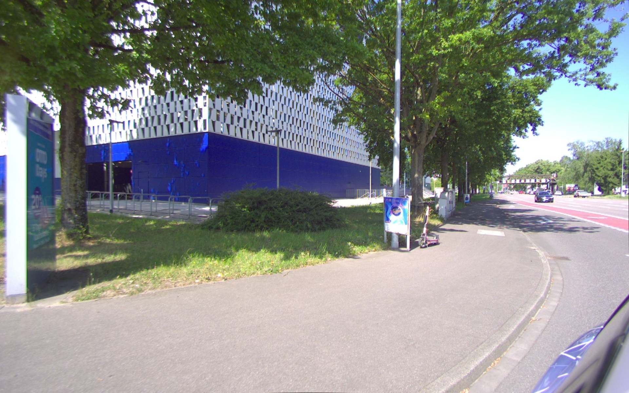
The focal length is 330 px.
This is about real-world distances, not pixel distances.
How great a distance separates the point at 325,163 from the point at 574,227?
2609 cm

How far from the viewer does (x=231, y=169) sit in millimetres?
23766

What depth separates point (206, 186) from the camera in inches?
862

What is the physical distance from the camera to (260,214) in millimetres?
10386

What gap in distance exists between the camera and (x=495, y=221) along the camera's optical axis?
16.3 metres

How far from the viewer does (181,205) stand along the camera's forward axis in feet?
66.8

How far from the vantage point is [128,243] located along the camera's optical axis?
7.44m

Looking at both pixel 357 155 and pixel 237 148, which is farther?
pixel 357 155

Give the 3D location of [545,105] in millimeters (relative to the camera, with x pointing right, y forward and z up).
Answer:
(15926, 22027, 5655)

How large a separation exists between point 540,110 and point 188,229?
23.6 meters

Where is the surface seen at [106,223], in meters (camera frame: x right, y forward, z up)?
(-7.12, 11.35, -1.02)

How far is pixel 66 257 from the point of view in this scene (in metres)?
6.03

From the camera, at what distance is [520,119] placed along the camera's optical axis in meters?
20.0

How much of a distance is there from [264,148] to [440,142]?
45.1 feet

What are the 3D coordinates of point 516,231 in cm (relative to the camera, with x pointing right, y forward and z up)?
(773, 1219, -140)

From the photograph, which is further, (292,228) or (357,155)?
(357,155)

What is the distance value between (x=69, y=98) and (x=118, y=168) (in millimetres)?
37484

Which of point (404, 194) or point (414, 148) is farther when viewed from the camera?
point (414, 148)

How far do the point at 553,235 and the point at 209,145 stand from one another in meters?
19.1

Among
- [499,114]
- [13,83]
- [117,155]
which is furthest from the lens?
[117,155]

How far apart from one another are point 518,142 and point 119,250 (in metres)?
51.9

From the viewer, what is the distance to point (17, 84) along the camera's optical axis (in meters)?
6.06

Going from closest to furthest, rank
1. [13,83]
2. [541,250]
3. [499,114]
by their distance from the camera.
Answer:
[13,83] < [541,250] < [499,114]
